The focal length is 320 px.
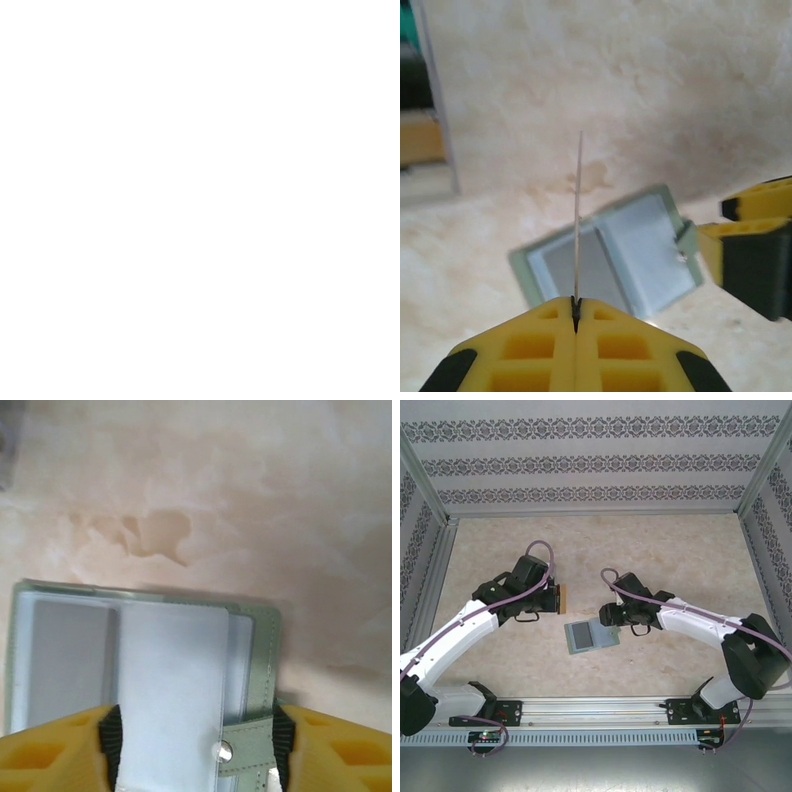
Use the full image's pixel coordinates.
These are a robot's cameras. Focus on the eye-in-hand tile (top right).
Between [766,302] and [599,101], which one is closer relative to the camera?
[766,302]

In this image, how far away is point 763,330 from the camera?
1.123ft

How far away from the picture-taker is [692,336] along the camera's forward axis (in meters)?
0.309

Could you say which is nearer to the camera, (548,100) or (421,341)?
(421,341)

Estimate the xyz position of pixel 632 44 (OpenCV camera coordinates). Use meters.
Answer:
(0.035, -0.147, 0.315)

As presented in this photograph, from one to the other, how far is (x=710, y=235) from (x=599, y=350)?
0.158 m

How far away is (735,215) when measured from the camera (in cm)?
26.0

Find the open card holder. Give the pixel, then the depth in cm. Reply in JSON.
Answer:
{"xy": [637, 245], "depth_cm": 28.7}

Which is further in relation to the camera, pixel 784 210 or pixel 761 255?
pixel 784 210

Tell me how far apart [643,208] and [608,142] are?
0.068 metres

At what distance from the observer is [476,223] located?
243 millimetres

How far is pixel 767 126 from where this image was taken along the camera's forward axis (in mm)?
375

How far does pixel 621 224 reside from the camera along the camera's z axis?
11.16 inches

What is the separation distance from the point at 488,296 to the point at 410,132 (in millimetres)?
131

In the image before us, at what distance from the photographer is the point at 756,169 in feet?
1.188

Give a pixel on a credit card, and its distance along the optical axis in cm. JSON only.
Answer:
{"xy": [579, 212], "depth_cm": 27.7}

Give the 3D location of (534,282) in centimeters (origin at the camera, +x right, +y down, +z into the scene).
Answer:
(-4.9, 6.9, 25.3)

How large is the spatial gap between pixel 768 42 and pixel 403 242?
43.5cm

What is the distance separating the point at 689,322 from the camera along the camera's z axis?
0.309 m
